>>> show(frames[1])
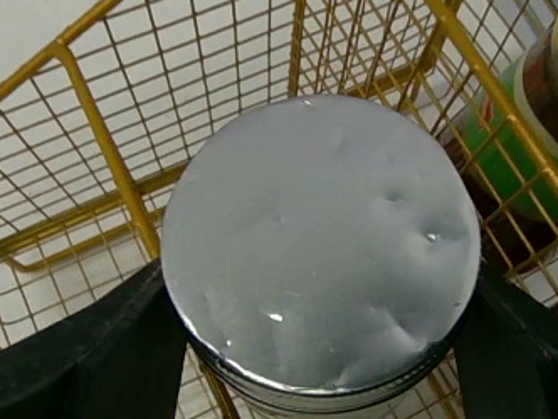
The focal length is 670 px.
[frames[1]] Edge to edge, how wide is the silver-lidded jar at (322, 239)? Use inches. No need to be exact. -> Roughly 2 inches.
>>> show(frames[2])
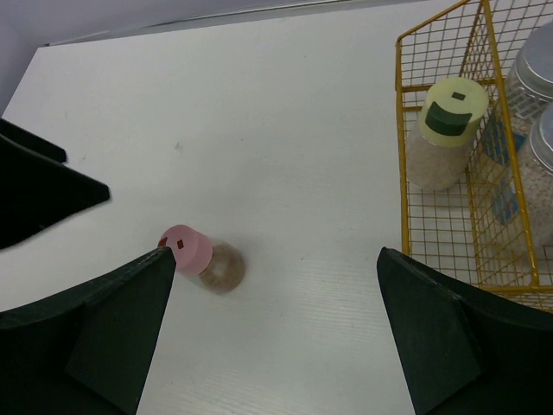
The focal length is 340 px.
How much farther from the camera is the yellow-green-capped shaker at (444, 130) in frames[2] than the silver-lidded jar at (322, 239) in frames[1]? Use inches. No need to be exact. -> 6 inches.
